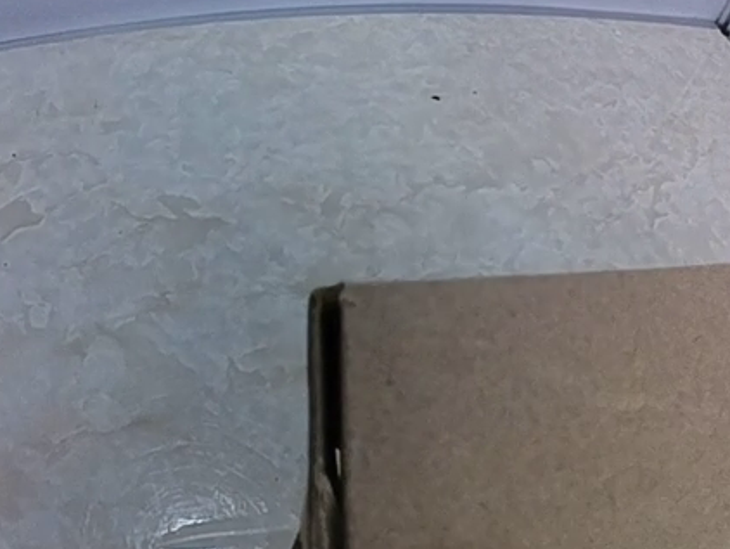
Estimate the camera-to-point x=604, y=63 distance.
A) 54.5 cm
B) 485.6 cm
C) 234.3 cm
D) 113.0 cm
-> A
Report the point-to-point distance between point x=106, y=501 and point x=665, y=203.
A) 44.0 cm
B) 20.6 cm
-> A
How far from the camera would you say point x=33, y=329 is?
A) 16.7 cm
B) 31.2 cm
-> B
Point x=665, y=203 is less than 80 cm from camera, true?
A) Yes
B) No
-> A
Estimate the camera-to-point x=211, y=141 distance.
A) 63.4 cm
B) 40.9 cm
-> B
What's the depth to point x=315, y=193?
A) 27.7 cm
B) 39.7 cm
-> B
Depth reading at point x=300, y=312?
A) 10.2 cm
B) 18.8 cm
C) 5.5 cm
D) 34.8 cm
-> D
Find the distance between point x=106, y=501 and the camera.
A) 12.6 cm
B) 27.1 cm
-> B
